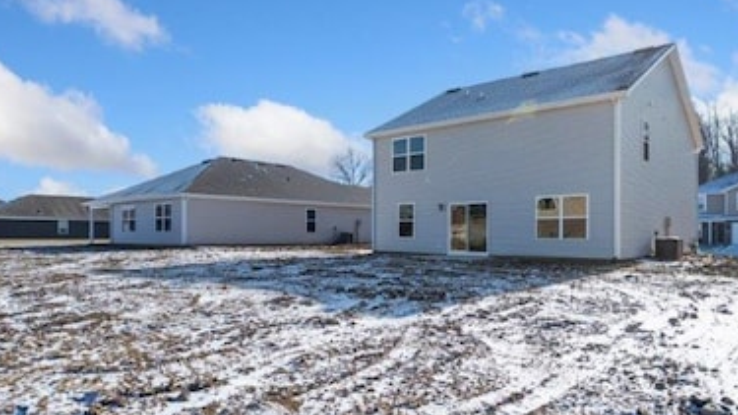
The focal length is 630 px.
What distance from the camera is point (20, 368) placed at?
19.6 ft

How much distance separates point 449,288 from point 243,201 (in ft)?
64.4

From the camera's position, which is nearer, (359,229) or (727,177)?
(359,229)

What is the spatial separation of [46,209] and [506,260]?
4644cm

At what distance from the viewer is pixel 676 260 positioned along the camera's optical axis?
1725 cm

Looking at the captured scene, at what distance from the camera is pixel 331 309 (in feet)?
29.9

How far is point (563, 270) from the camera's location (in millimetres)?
14436

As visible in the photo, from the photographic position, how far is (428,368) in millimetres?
6042

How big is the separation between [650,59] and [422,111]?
7283mm

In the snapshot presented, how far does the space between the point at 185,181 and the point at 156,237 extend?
10.1 feet

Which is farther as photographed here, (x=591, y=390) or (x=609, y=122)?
(x=609, y=122)

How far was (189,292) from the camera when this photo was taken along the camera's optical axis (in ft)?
35.9

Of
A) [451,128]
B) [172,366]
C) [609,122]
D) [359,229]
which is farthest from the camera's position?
[359,229]

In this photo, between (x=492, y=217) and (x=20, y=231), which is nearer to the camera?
(x=492, y=217)

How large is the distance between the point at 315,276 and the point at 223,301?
3.82 m

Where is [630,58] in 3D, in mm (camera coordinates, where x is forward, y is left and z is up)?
(19089, -7856, 4493)

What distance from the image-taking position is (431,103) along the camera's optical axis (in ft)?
73.9

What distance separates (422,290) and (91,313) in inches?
211

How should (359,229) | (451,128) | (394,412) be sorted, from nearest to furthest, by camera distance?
(394,412), (451,128), (359,229)

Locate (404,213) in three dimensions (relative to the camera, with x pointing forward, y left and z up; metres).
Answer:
(20.99, -1.17, -0.20)

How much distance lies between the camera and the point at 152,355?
646 centimetres

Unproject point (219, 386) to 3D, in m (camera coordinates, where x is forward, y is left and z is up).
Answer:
(5.41, 1.30, -1.56)

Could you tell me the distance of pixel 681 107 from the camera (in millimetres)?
20856
